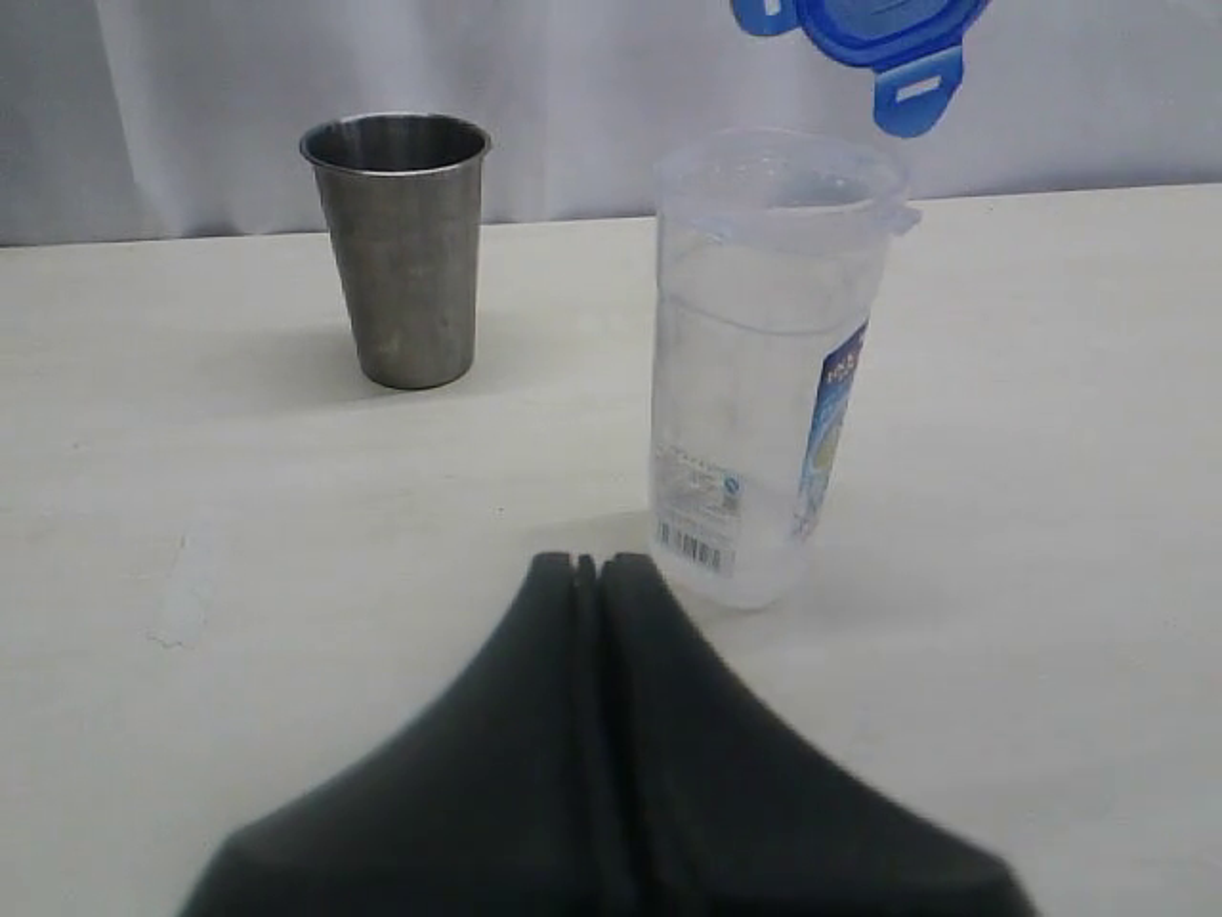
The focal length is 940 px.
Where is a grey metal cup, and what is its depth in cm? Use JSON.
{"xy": [396, 176], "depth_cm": 41.4}
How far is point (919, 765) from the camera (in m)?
0.312
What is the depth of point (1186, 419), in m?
0.491
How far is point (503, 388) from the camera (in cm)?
49.8
